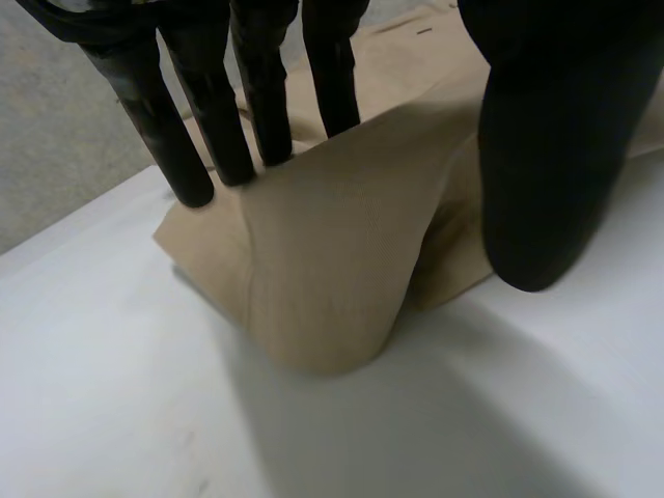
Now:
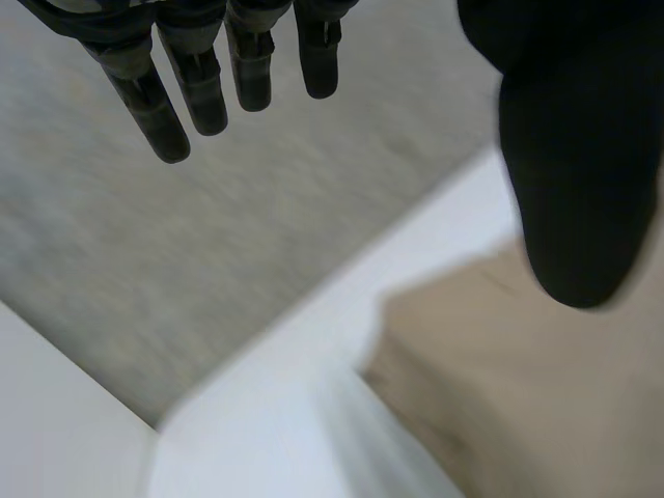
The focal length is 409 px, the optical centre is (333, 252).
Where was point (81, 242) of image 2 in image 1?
out of view
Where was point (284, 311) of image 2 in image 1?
[112, 181]
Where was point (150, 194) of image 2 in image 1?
out of view
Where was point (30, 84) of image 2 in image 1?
out of view
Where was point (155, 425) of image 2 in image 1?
out of view
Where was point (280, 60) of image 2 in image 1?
out of view
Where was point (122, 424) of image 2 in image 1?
out of view
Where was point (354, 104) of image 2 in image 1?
out of view
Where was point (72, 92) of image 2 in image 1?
out of view
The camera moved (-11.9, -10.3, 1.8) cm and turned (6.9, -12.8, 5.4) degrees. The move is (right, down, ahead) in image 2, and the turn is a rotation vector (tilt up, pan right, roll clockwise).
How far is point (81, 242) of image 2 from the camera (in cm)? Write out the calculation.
In image 1: out of view, so can't triangulate
Depth ≈ 57.8 cm
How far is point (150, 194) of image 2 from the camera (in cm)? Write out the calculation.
In image 1: out of view, so can't triangulate
Depth ≈ 58.6 cm
